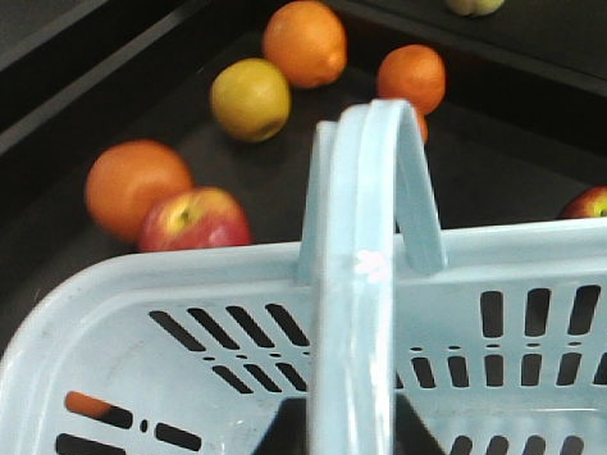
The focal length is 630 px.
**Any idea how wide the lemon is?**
8.2 centimeters

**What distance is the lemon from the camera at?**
64.1 centimeters

